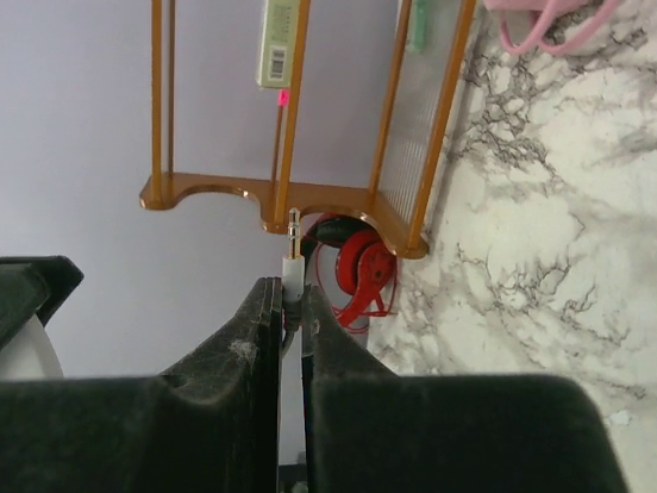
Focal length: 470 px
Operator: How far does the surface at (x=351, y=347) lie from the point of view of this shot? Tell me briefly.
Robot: Approximately 3.7 inches.
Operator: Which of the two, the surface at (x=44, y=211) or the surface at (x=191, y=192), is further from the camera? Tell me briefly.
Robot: The surface at (x=44, y=211) sits farther back.
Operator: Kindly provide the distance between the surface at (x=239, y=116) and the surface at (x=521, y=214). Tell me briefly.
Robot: roughly 18.0 inches
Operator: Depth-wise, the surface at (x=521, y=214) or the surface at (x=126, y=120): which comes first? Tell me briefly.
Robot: The surface at (x=521, y=214) is the nearer one.
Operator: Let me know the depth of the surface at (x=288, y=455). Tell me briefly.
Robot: Somewhere near 30.3 inches.
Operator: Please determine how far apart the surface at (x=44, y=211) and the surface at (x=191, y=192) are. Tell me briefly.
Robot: Somewhere around 9.9 inches.
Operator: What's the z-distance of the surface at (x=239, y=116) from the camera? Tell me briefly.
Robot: Around 26.4 inches.
